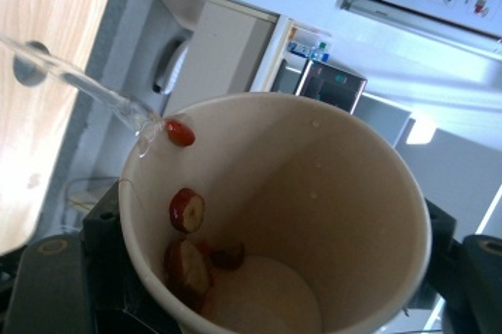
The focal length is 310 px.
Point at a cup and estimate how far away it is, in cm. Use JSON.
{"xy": [303, 181], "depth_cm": 12.0}
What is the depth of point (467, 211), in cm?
198.9
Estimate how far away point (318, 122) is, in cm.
10.1
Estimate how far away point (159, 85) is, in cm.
197.3
